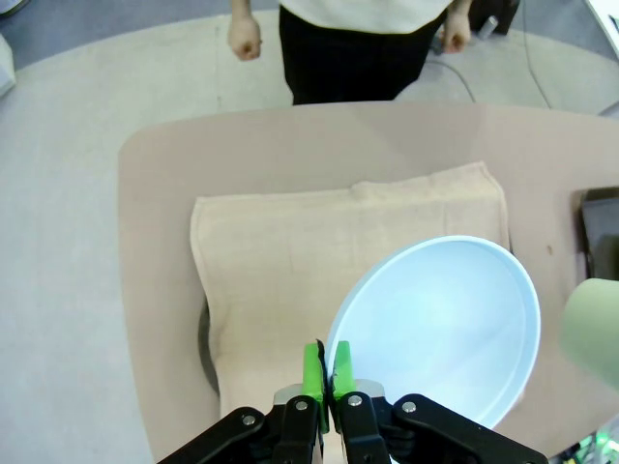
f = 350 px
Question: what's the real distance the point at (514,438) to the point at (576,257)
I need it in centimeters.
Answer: 29.5 centimeters.

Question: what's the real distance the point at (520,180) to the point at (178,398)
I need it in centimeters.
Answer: 56.5 centimeters.

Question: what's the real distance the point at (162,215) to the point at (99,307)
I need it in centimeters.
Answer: 91.4 centimeters.

